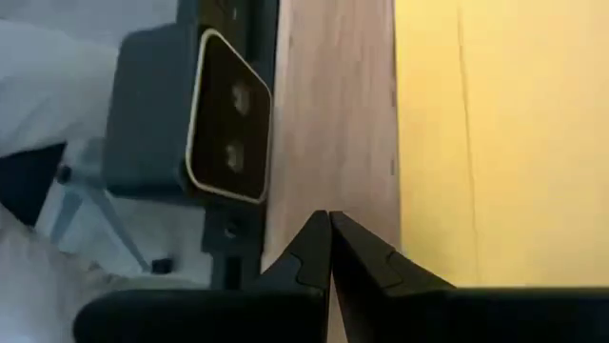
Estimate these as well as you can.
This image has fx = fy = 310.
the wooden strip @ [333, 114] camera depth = 11cm
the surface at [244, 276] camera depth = 11cm
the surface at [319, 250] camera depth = 7cm
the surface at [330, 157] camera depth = 11cm
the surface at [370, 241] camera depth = 8cm
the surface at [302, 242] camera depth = 8cm
